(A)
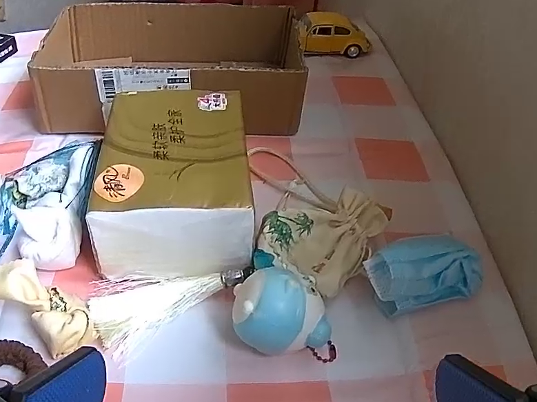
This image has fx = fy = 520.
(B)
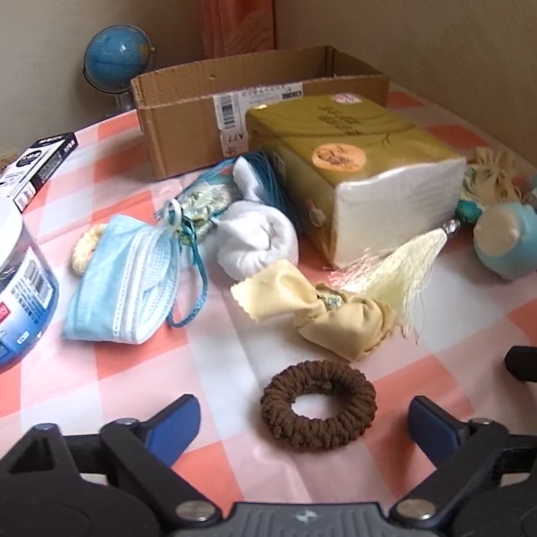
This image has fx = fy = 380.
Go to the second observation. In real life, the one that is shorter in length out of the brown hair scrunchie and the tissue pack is the brown hair scrunchie.
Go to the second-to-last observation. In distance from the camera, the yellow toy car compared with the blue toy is farther.
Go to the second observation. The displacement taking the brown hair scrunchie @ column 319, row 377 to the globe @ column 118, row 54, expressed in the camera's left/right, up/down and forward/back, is 51.5 cm to the left, 73.1 cm up and 58.2 cm forward.
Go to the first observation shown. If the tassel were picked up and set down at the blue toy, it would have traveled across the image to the right.
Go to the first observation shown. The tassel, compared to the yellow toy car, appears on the left side in the image.
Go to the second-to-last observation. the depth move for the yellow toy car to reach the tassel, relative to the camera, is closer
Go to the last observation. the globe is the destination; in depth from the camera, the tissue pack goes farther
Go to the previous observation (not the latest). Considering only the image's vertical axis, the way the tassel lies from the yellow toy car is down.
